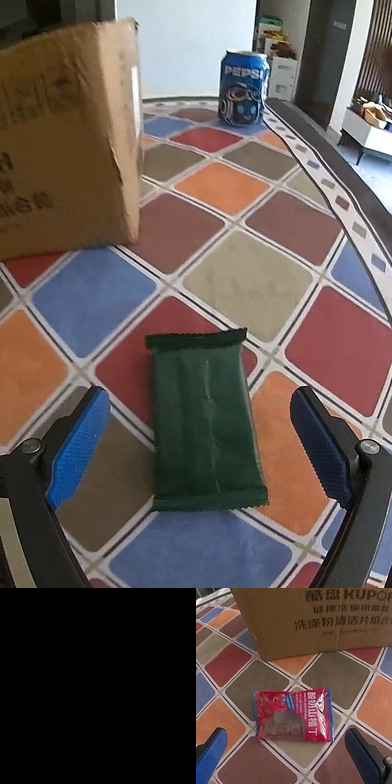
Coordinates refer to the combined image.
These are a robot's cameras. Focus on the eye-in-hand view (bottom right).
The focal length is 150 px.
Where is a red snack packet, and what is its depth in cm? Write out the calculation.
Position in the image: (294, 715)
Edges: (255, 718), (332, 714)
Span in the image = sqrt((332 - 255)^2 + (718 - 714)^2) = 77 px
Physical span: about 7.9 cm
Distance from the camera = focal length * physical span / span in the image = 150 * 7.9 / 77 = 15.4 cm
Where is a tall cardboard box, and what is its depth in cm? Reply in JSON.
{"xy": [327, 594], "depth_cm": 11.8}
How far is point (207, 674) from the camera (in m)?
0.219
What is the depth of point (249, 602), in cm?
12.3
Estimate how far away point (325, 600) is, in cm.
12.3
